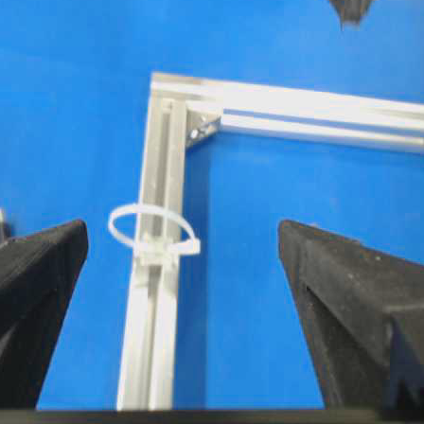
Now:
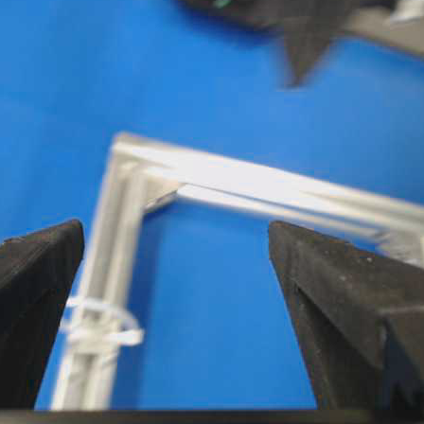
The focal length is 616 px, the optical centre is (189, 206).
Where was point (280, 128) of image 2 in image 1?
[316, 56]
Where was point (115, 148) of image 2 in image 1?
[154, 86]
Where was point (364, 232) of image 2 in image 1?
[413, 141]
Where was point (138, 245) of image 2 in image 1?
[187, 175]
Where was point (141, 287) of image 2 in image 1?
[195, 212]
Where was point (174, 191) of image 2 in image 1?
[217, 121]
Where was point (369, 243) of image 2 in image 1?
[421, 154]
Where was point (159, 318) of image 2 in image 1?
[216, 239]
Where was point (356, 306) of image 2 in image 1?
on the gripper
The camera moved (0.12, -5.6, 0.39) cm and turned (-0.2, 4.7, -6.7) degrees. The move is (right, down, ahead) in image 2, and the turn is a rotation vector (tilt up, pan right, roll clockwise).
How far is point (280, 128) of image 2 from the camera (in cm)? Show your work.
Match in image 1: (316, 56)
Lens distortion: small
Without the rotation = (316, 56) rotated by (0.2, -4.7, 6.7) degrees = (281, 69)
Disparity in y = 69 − 128 = -59 px
Pixels from centre = 69 − 206 = -137 px
Depth = (focal length × move down − pixels from centre × move ahead) / disparity = (616 × (-5.6) − (-137) × 0.39) / (-59) = (-3449.6 − (-53.43)) / (-59) = -3396.17 / (-59) = 57.6 cm
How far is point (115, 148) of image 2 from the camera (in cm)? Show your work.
Match in image 1: (154, 86)
Lens distortion: small
Without the rotation = (154, 86) rotated by (0.2, -4.7, 6.7) degrees = (118, 77)
Disparity in y = 77 − 148 = -71 px
Pixels from centre = 77 − 206 = -129 px
Depth = (focal length × move down − pixels from centre × move ahead) / disparity = (616 × (-5.6) − (-129) × 0.39) / (-71) = (-3449.6 − (-50.31)) / (-71) = -3399.29 / (-71) = 47.9 cm
